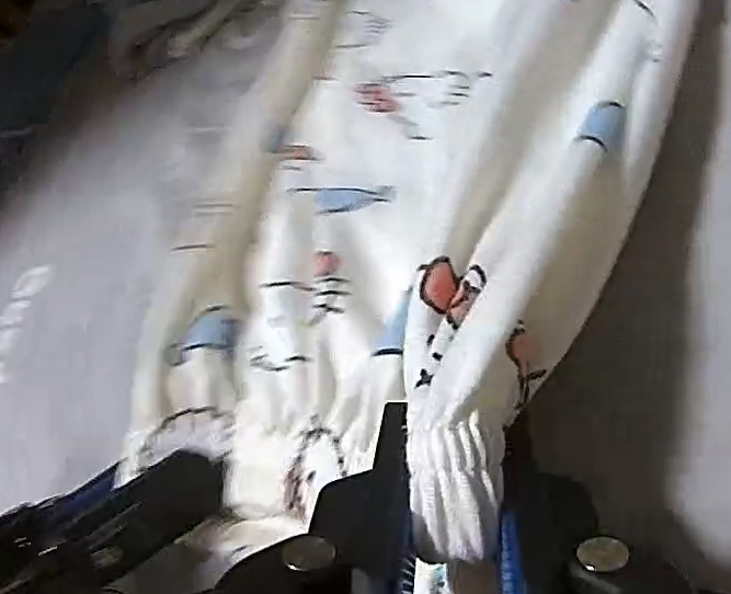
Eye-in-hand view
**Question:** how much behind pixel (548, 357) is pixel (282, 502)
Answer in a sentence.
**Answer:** The front-to-back separation from pixel (548, 357) back to pixel (282, 502) is 2.4 cm.

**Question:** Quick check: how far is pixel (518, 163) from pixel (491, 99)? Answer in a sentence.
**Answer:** Measured in 3D, the distance from pixel (518, 163) to pixel (491, 99) is 2.0 cm.

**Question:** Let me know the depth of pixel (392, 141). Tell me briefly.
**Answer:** The camera is separated from pixel (392, 141) by 21.2 cm.

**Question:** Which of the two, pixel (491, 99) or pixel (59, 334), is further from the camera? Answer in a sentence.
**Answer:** Depth comparison of pixel (491, 99) and pixel (59, 334): the farther is pixel (59, 334).

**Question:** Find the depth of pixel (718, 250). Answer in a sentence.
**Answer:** As far as I can tell, pixel (718, 250) is 12.8 cm from the camera.

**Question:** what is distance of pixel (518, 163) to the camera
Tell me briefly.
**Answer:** The camera sees pixel (518, 163) at a depth of 14.8 cm.

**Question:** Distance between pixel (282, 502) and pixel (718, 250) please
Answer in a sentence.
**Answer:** A straight line from pixel (282, 502) to pixel (718, 250) would be 11.1 cm long.

